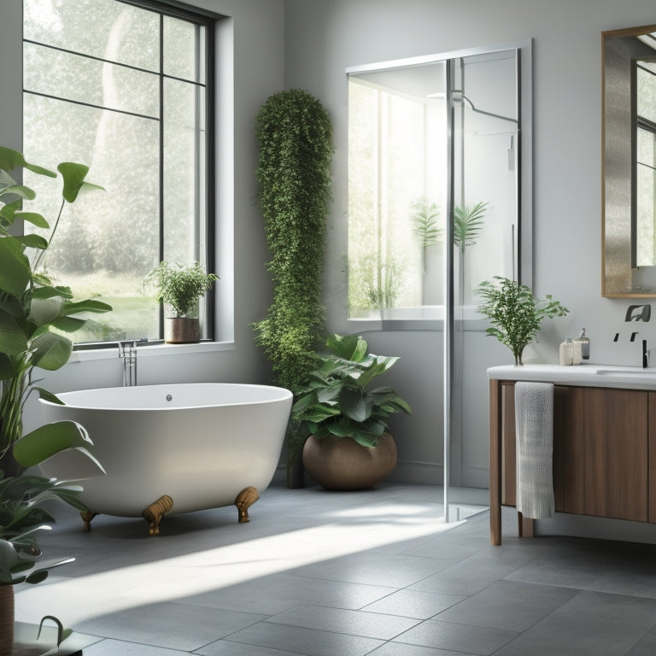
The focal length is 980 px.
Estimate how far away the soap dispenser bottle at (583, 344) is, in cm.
454.3
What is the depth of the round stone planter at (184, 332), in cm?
547.7
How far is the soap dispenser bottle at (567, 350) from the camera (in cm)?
447.3
